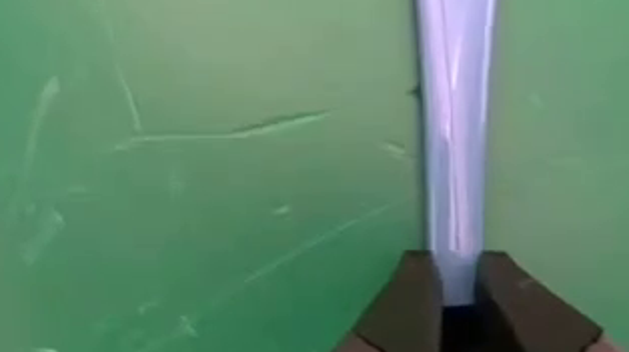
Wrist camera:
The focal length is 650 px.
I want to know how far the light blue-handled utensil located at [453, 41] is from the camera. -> about 4.1 inches
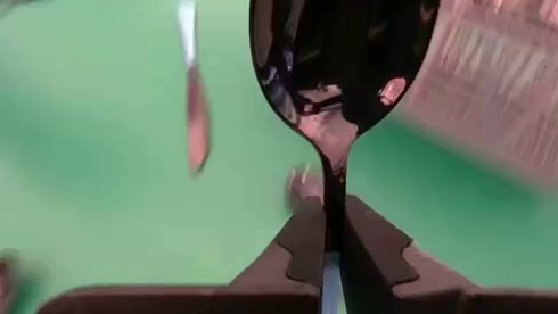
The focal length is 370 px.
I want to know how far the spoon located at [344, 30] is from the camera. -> about 3.4 inches
